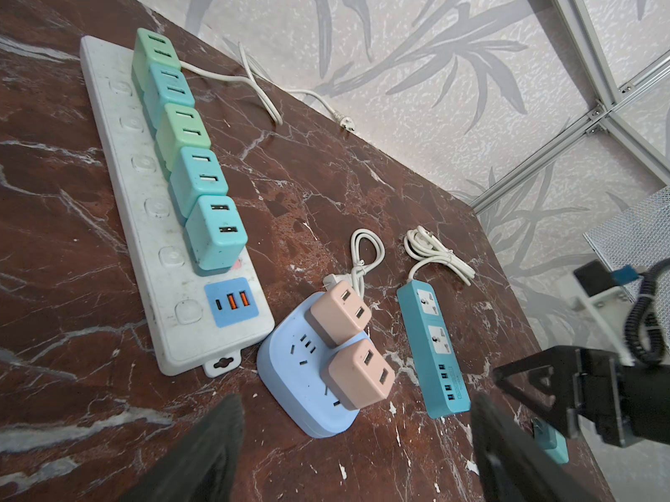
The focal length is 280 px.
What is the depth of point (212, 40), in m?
0.45
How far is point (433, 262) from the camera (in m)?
0.53
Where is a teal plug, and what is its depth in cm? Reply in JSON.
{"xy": [214, 227], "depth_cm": 19.3}
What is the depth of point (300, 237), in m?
0.35
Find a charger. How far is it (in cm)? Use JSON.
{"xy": [440, 377], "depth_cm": 33.2}
